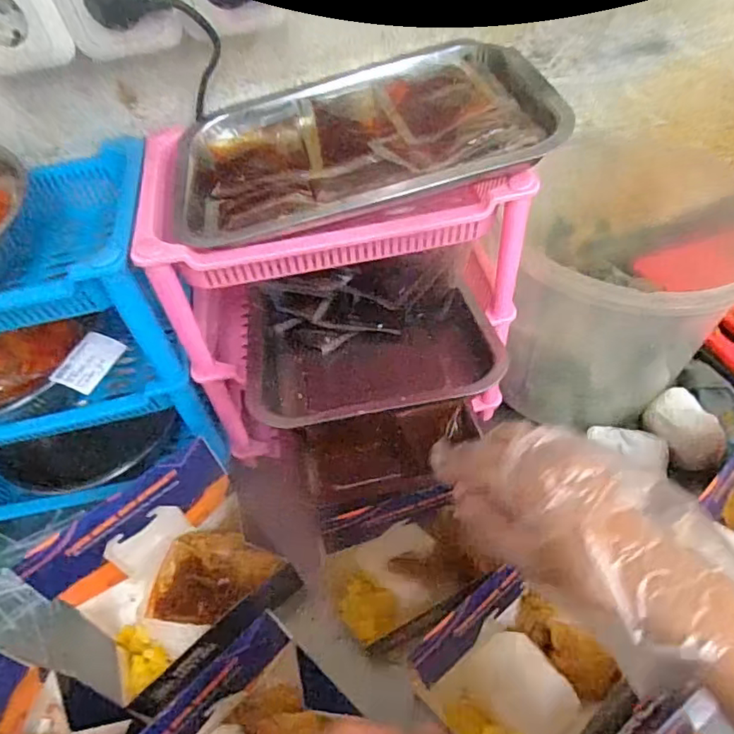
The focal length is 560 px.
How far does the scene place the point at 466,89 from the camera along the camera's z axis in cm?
48.1

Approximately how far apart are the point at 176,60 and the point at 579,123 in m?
0.406

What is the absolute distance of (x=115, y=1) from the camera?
1.331 ft

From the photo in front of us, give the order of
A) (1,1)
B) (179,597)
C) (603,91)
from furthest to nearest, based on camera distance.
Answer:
(603,91) > (179,597) > (1,1)

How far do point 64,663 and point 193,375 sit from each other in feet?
1.009

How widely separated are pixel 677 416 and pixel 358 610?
14.39 inches

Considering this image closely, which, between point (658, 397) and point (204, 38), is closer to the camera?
point (204, 38)

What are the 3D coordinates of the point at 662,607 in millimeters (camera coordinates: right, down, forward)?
(137, 111, 259)

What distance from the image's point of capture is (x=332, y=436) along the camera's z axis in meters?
0.564

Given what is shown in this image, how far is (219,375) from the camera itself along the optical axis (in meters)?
0.495

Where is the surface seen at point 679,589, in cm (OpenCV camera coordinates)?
(14.6, 10.4, 26.2)

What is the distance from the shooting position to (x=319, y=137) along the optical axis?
1.641ft

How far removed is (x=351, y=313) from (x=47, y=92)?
1.078 feet

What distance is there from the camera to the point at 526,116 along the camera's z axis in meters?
0.441

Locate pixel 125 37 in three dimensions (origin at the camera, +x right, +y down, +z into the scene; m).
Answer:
(-0.185, -0.253, 0.431)

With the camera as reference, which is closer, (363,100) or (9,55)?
(9,55)

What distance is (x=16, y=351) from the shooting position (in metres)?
0.566

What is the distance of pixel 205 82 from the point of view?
1.640ft

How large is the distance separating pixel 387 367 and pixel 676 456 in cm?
32.8

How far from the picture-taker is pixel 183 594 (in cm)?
49.9

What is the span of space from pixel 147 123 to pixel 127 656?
48.0 cm

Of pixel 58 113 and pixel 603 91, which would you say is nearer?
pixel 58 113

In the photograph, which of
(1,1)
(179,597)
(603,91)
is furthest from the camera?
(603,91)
